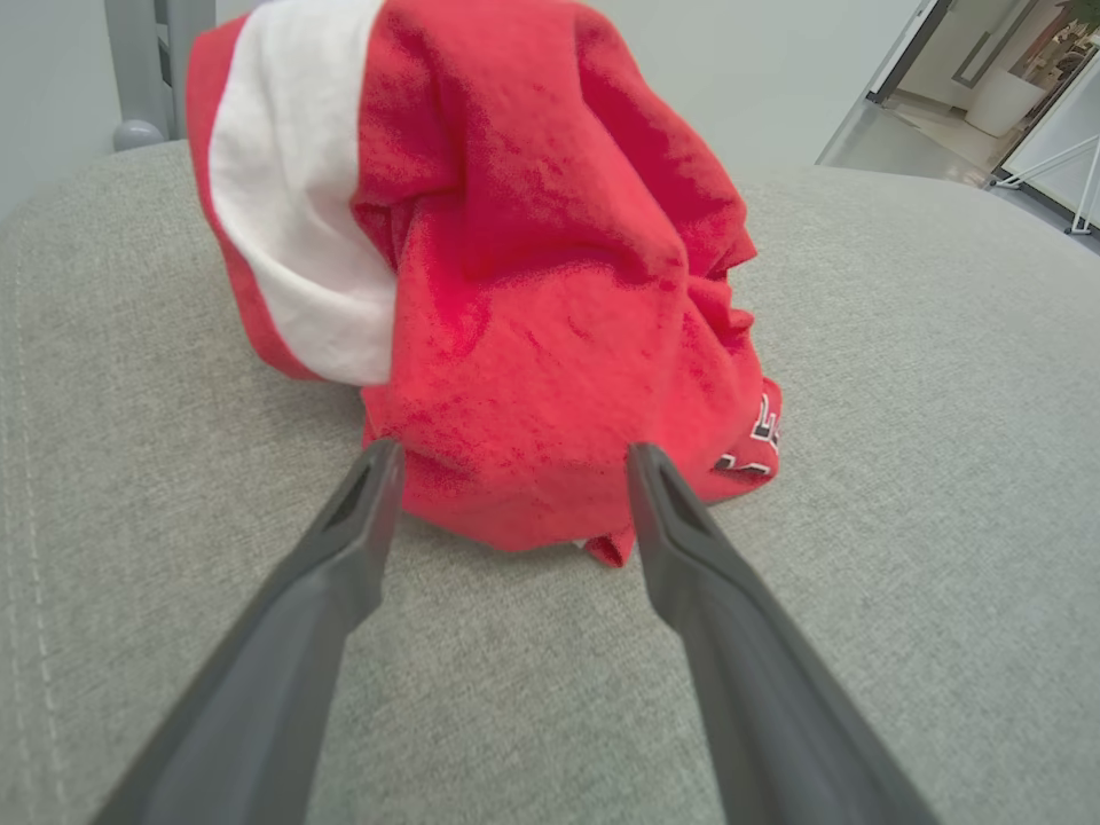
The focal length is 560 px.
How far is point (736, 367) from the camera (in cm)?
15.3
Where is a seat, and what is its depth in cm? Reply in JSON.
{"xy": [905, 573], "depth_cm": 17.4}
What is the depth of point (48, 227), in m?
0.227
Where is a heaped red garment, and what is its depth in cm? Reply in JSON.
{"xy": [507, 287], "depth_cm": 12.3}
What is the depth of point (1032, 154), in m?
2.991
